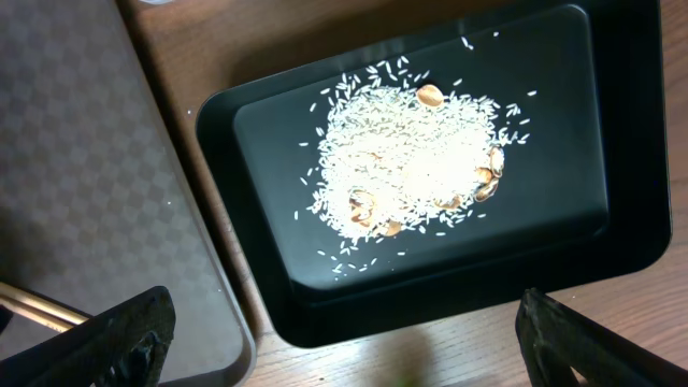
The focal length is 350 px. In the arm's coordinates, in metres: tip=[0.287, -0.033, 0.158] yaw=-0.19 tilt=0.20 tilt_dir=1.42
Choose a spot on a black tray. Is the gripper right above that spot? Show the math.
Black tray: at (576, 52)
Spot straight below the gripper: (344, 188)
Offset right in the picture ≈ 0.153 m
Offset up in the picture ≈ 0.095 m
Picture right, in the arm's axes = (cos(yaw), sin(yaw)) = (cos(-0.19), sin(-0.19)) = (0.982, -0.189)
Picture up, in the arm's axes = (-sin(yaw), cos(yaw)) = (0.189, 0.982)
Move = offset right × picture right + offset up × picture up = 0.153 × (0.982, -0.189) + 0.095 × (0.189, 0.982) = (0.168, 0.064) m
Goal = tip + move = (0.287, -0.033) + (0.168, 0.064) = (0.455, 0.031) m
Length of the move = √(0.168² + 0.064²) = 0.180 m
Lined up (within 0.02 m)? 0.180 ≥ 0.02, so no
